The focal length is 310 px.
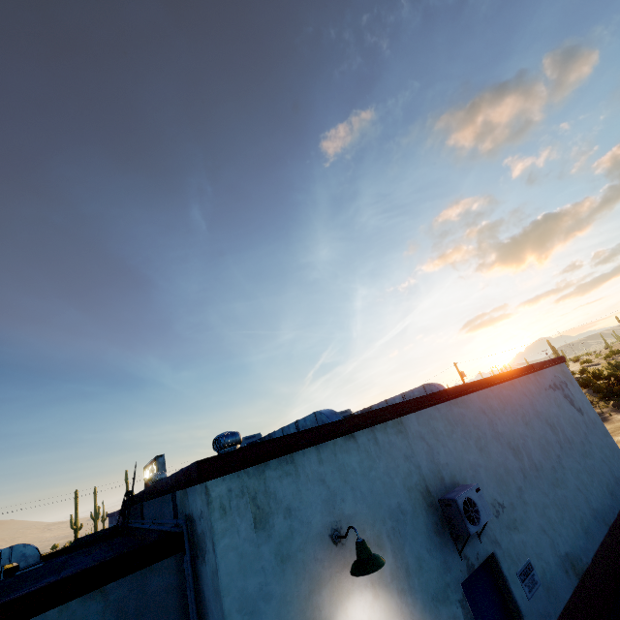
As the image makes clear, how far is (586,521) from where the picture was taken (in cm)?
751

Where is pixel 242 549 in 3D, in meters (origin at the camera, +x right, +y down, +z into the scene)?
(-0.80, 2.84, 3.68)

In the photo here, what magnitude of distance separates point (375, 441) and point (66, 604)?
4648 mm

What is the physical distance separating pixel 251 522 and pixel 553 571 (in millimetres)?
6509

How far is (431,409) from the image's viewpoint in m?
6.61

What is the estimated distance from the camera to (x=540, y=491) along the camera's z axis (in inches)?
281

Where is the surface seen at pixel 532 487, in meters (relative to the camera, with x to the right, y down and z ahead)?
(5.07, 4.05, 7.07)

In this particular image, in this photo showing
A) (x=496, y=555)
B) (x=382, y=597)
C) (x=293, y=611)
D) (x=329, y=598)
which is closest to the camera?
(x=293, y=611)

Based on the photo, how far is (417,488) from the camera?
17.7ft

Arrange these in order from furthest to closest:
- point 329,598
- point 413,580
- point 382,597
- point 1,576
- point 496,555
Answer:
1. point 1,576
2. point 496,555
3. point 413,580
4. point 382,597
5. point 329,598

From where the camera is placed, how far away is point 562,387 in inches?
416

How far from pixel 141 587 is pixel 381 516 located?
349 centimetres

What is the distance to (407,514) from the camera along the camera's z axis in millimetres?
5055

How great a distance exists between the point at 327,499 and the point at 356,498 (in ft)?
1.76

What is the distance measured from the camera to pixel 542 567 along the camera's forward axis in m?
6.04

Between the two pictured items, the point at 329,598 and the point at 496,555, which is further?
the point at 496,555

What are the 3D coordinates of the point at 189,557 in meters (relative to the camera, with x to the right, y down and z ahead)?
(-1.57, 3.22, 4.04)

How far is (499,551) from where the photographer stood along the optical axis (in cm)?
567

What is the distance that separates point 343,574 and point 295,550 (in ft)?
2.54

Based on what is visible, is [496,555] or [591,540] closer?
[496,555]

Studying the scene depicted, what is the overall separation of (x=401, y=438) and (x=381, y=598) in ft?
7.57

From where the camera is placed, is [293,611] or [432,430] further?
[432,430]

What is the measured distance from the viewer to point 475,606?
16.6 feet
